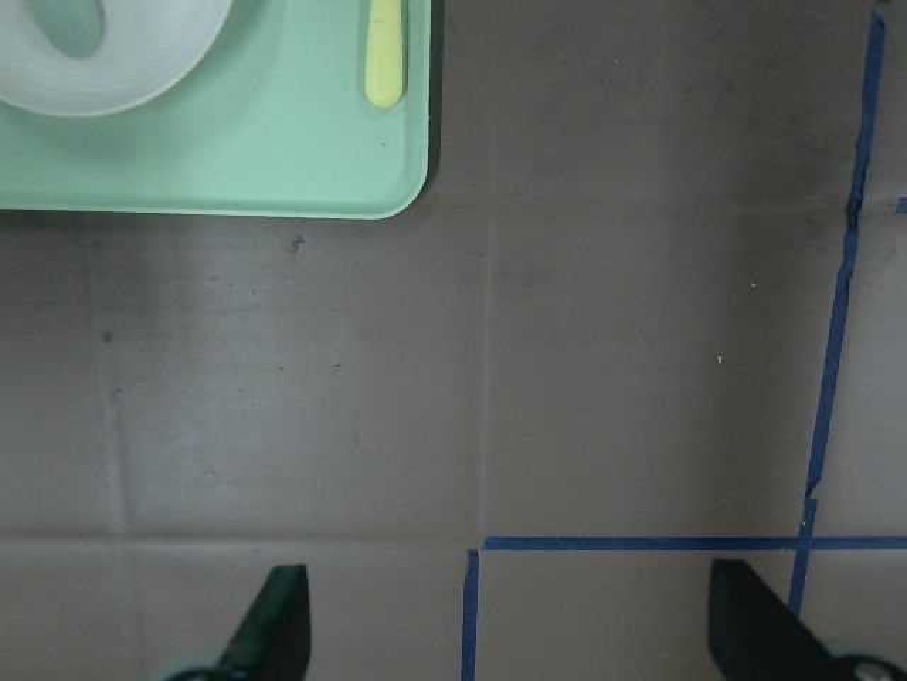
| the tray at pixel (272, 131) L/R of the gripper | left |
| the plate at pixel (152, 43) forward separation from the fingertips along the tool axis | 24 cm |
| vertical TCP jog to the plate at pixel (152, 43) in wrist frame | 21 cm up |
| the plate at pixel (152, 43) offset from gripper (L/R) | 19 cm to the left |
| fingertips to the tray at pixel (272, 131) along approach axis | 25 cm |
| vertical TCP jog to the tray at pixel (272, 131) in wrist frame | 16 cm up |
